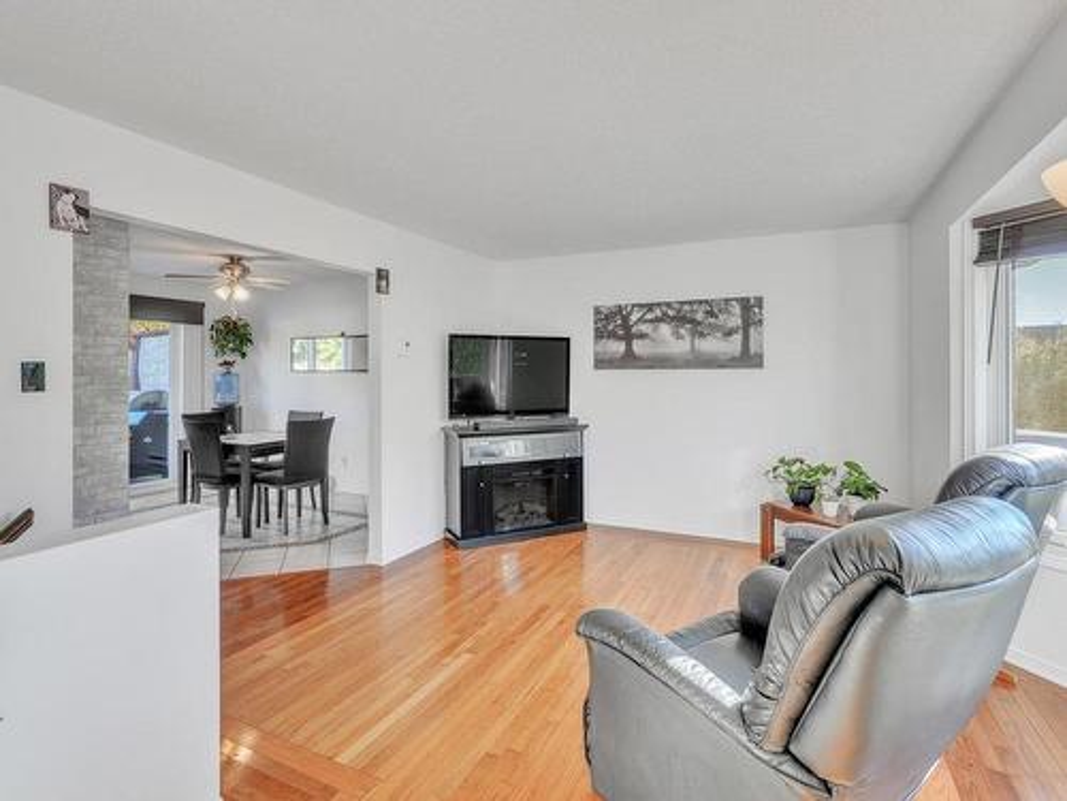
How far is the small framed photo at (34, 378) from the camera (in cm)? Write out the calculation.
Edge pixels: (33, 360), (33, 393)
Actual size: about 12.2 cm
Apparent size = 393 - 360 = 33 px
Focal length: about 560 px
Depth = focal length * actual size / apparent size = 560 * 12.2 / 33 = 207.0 cm
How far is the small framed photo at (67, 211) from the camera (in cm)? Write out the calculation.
Edge pixels: (69, 186), (69, 232)
Actual size: about 18.2 cm
Apparent size = 232 - 186 = 46 px
Depth = focal length * actual size / apparent size = 560 * 18.2 / 46 = 221.6 cm
